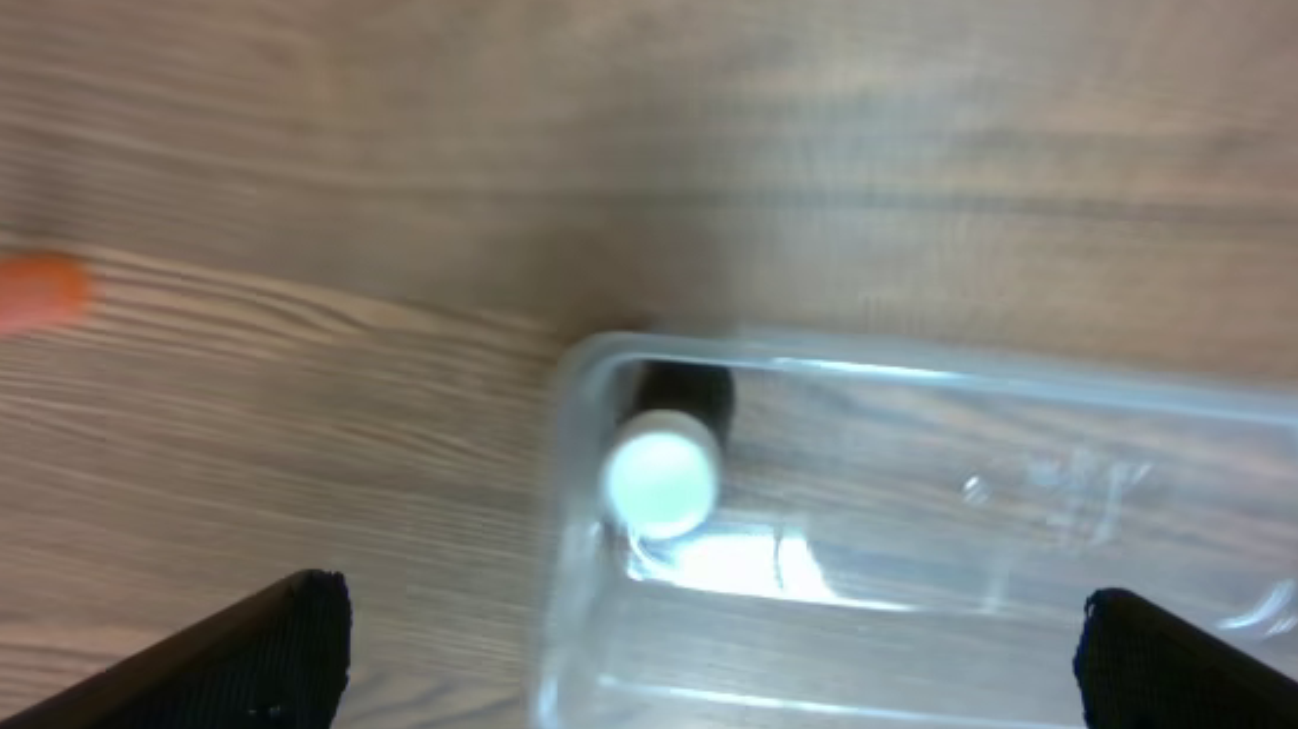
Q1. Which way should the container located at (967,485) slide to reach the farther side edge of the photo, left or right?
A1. Left.

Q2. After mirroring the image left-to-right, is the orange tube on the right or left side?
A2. Right.

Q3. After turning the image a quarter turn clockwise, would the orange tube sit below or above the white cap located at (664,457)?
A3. Above.

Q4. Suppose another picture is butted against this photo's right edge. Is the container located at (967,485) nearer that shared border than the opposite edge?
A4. Yes.

